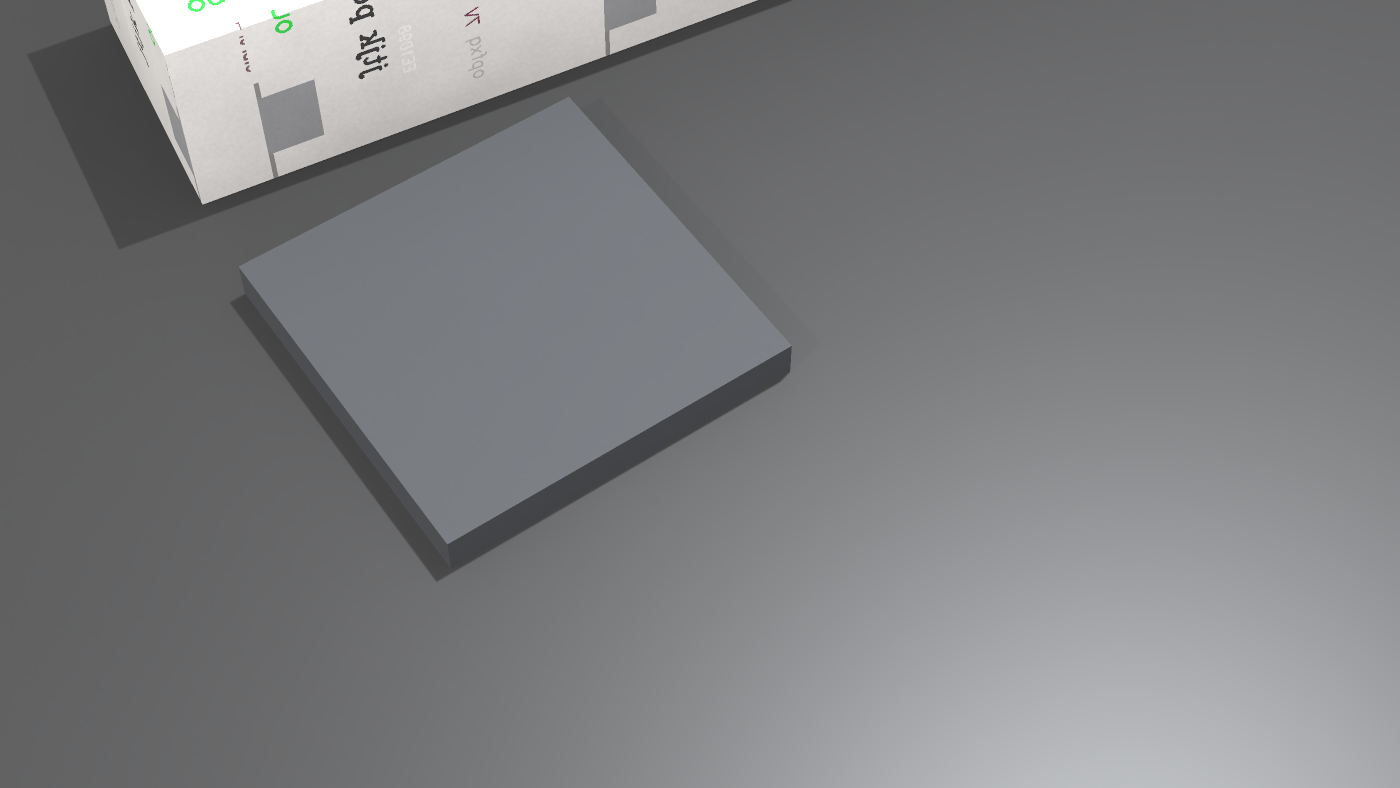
Query: To grasp the tile at <513, 327>, what opening width is needed? Give it in mm. Use a full sentence.
Result: To grasp the tile at <513, 327>, the gripper must open about 66mm.
Query: Please report the distance between the lens and the tile at <513, 327>. Give it in mm. Use a full sentence.
Result: The distance between the lens and the tile at <513, 327> is 390mm.
